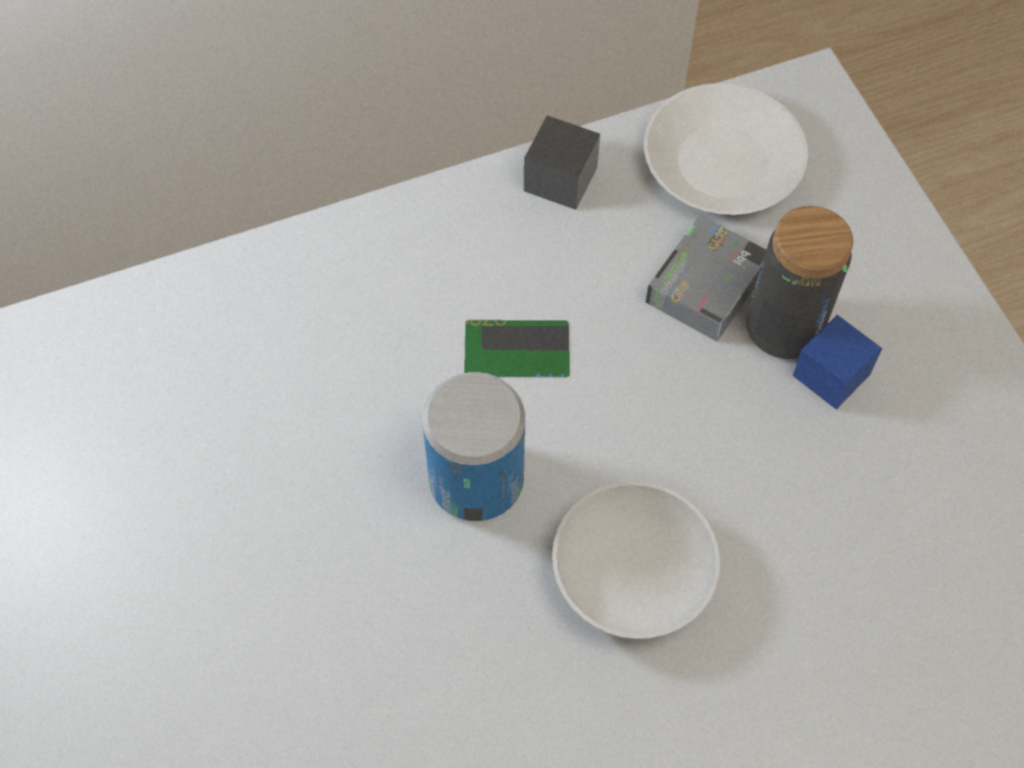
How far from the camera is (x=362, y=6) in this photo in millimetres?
1433

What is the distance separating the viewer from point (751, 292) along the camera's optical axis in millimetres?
1210

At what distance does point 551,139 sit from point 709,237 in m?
0.157

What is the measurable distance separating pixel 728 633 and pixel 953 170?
1.405 m

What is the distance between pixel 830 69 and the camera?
4.355 ft

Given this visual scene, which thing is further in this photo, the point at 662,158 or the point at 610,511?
the point at 662,158

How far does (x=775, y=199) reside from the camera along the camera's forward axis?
1.229 meters

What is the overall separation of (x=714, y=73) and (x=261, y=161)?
3.350 feet

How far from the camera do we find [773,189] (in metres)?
1.245

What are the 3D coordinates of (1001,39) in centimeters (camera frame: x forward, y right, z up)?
(239.2, 80.9, 56.9)

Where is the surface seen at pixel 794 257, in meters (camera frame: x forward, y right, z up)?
(1.066, 0.208, 0.093)

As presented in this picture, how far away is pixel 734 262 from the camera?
1192 millimetres

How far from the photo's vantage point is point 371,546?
110.1 cm

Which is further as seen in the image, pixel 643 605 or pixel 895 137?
pixel 895 137

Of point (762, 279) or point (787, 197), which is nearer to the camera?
point (762, 279)

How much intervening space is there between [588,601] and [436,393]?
19.2cm

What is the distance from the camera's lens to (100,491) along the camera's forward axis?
1.122m
